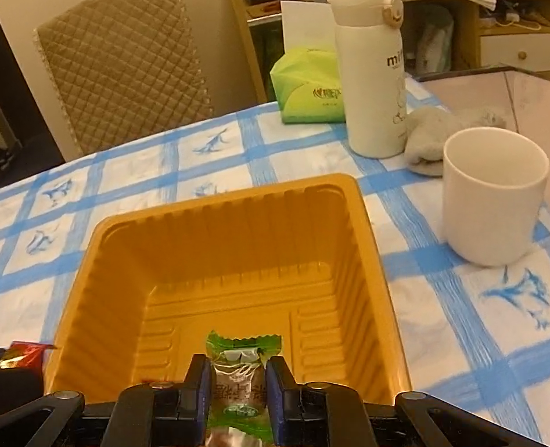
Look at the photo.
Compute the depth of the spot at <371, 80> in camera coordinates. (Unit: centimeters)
41.3 cm
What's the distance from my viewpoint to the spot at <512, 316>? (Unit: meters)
0.279 m
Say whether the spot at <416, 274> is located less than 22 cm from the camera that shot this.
nope
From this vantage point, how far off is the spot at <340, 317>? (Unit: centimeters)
30.7 cm
